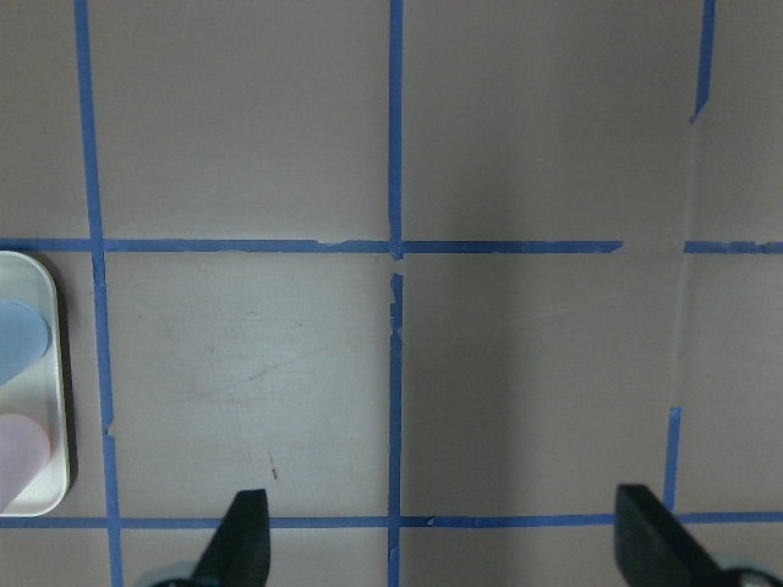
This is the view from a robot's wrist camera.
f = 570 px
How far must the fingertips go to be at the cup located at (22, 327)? Roughly 402 millimeters
